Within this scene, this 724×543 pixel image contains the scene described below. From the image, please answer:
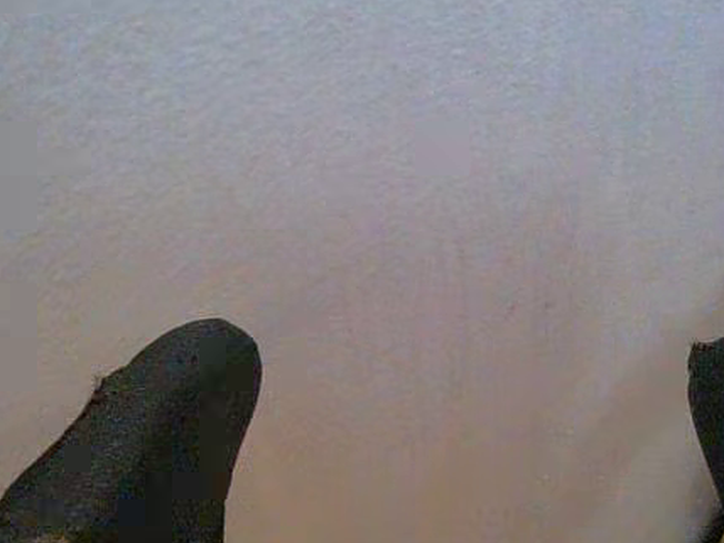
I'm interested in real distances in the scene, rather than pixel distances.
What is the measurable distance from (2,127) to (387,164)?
0.107 metres

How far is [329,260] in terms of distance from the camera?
240 millimetres

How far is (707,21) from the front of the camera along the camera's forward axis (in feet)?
0.801

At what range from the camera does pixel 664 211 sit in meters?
0.308

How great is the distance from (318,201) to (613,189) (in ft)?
0.441

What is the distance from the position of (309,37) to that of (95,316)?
10.4 cm

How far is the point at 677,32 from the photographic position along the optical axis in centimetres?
24.2

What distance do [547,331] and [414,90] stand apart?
16.0 centimetres

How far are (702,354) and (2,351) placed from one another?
0.627 ft

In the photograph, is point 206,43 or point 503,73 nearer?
point 206,43

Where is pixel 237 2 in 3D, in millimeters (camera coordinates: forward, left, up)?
(176, 30, 66)

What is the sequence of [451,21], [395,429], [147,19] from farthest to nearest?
1. [395,429]
2. [451,21]
3. [147,19]

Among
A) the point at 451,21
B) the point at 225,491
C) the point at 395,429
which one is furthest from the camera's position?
the point at 395,429

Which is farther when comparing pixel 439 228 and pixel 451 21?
pixel 439 228

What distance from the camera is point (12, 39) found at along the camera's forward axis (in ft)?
0.528

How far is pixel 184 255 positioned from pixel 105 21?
71mm

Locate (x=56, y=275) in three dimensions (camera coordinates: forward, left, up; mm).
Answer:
(200, 85, -2)

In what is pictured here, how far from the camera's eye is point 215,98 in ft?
0.617

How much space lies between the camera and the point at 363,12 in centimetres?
19.0

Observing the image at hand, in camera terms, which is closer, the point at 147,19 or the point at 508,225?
the point at 147,19

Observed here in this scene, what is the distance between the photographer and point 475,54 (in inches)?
8.33

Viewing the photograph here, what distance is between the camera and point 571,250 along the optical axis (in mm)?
297

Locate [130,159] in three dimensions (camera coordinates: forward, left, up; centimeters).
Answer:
(18.9, 6.1, 2.9)
